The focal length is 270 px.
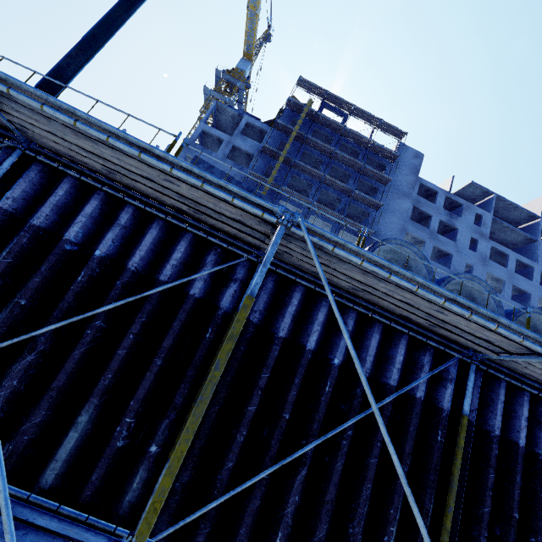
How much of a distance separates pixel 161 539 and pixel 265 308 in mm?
3158

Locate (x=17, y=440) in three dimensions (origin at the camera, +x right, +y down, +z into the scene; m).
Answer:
(-3.10, 2.07, 3.31)

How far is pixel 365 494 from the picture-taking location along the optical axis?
12.8ft

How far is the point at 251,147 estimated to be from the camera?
3294 cm

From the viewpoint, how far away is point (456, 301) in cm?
323

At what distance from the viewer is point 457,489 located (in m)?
4.17

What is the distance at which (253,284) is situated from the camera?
105 inches

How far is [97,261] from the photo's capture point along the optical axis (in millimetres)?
3996

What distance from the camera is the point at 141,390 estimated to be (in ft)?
12.1

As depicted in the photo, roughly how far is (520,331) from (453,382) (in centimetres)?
186

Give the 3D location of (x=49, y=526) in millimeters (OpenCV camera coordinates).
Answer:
(-2375, 2738, 2906)

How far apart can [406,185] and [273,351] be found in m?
38.8

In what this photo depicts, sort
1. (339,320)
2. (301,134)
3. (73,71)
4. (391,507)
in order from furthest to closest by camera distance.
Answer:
(301,134)
(73,71)
(391,507)
(339,320)

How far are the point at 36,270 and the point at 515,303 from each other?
46535 mm

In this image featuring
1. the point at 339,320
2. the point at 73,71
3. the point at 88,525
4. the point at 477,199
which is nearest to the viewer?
the point at 339,320

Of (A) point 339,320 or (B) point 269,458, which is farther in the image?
(B) point 269,458

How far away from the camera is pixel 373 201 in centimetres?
3262

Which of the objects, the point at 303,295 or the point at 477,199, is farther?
the point at 477,199

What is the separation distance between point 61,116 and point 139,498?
178 inches

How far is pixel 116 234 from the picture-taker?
4.14m

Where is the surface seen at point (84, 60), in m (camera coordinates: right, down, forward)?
(-3.94, -4.44, 5.72)

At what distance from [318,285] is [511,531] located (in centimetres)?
475

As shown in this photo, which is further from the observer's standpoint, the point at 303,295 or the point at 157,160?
the point at 303,295
